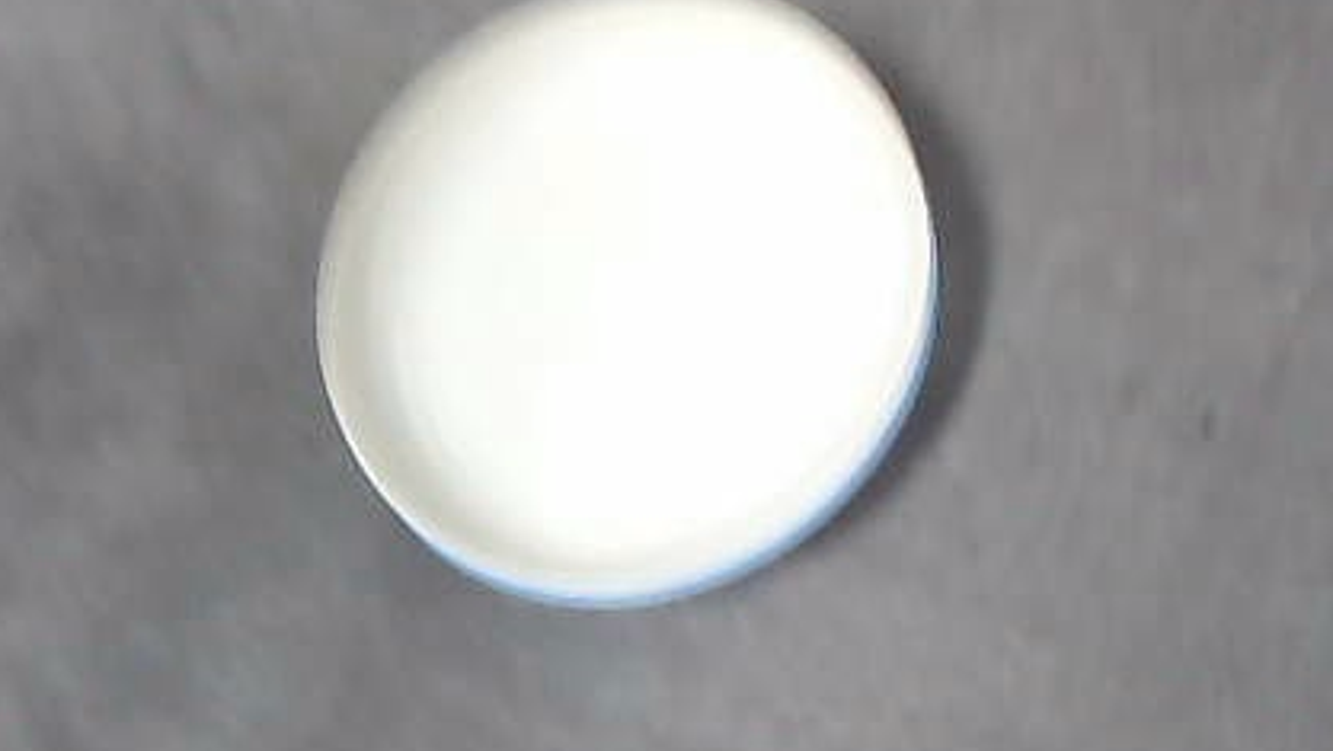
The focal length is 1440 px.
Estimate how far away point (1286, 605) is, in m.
0.40
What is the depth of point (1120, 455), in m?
0.43
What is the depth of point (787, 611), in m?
0.44
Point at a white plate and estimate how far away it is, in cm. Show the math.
Location: (628, 279)
Endpoints: (326, 392), (924, 193)
Apparent size = √((924 - 326)² + (392 - 193)²) = 630 px
Real size ≈ 20.6 cm
Distance = focal length × real size / apparent size = 1440 × 20.6 / 630 = 47.1 cm
